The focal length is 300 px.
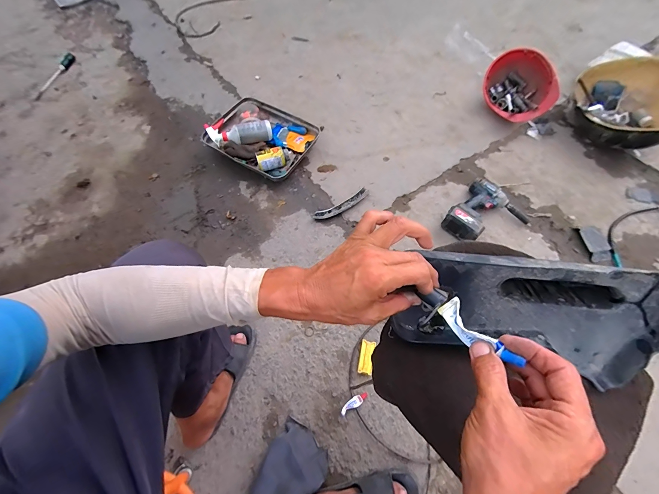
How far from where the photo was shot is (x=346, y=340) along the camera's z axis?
0.805 meters

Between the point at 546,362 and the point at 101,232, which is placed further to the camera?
the point at 101,232

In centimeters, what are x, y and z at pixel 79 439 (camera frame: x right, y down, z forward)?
(-29.3, 22.6, 34.9)

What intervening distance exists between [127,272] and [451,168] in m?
1.068

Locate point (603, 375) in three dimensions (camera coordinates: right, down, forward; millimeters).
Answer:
(329, 154, 357)

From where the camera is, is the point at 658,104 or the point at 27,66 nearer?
the point at 658,104

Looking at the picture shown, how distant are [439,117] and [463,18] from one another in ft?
2.362

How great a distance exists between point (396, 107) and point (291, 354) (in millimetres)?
1029

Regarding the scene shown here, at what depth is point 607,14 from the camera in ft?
4.829

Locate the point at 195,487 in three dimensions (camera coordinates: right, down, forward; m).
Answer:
(-0.293, 0.526, 0.649)

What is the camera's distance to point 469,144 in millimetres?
1132

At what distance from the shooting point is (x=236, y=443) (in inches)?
27.18

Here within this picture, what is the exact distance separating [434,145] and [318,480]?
1099 mm

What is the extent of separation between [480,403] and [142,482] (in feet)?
1.364

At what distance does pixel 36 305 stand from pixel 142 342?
0.339 feet

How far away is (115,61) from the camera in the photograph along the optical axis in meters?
1.304

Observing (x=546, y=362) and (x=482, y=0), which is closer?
(x=546, y=362)

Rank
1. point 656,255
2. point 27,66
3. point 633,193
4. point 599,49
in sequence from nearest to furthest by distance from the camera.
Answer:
point 656,255
point 633,193
point 27,66
point 599,49

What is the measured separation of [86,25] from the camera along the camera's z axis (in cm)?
133.9

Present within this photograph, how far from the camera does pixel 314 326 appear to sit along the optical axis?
0.823m

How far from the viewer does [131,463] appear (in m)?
0.366

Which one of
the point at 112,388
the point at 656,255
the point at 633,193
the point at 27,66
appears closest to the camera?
the point at 112,388

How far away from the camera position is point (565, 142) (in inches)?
44.88
